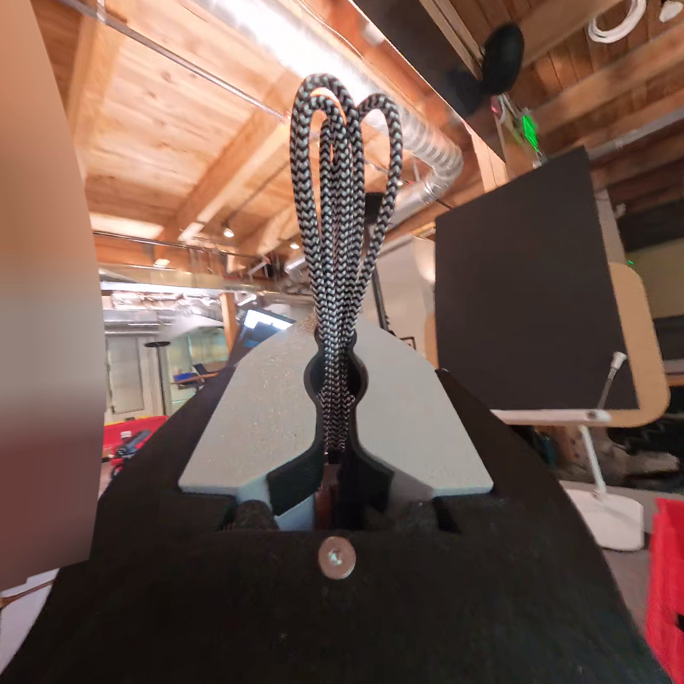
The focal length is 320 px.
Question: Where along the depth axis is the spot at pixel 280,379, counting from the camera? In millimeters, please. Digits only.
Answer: 91

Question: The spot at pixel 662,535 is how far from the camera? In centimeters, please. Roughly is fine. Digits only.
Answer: 27

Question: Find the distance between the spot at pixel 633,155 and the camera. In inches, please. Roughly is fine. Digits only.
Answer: 187

